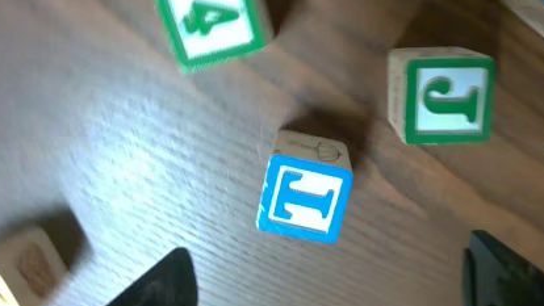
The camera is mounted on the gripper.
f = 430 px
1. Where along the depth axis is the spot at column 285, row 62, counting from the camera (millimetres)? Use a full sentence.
The distance from the camera to the spot at column 285, row 62 is 170 mm.
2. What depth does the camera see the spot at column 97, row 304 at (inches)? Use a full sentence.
The range from the camera to the spot at column 97, row 304 is 8.5 in.
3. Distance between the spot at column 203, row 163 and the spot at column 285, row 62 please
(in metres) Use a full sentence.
The distance separating the spot at column 203, row 163 and the spot at column 285, row 62 is roughly 0.056 m.
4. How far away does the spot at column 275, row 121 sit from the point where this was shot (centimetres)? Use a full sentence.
The z-distance from the camera to the spot at column 275, row 121 is 17.9 cm.
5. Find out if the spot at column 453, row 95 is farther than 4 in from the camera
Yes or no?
yes
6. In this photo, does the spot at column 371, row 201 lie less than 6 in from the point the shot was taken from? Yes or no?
no
